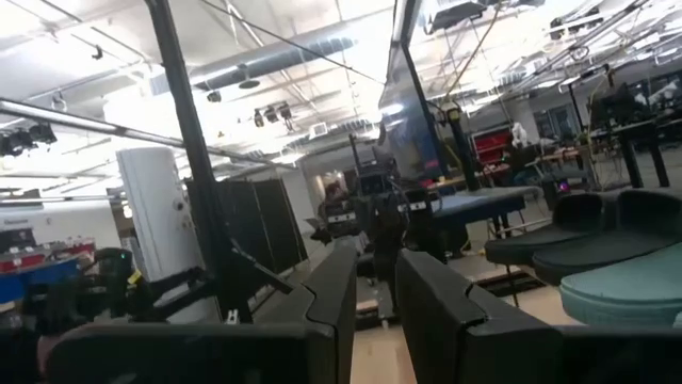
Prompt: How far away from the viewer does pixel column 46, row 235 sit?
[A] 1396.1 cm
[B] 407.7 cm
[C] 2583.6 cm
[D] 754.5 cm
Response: B

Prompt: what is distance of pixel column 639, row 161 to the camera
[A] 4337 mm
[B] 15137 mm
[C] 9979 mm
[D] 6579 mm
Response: A

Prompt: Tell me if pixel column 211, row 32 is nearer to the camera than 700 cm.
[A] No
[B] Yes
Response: B

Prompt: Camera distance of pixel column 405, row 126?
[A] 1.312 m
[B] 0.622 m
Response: A

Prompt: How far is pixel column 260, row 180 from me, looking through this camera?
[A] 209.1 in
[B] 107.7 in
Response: A

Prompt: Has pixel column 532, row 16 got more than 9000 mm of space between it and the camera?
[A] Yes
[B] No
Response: B

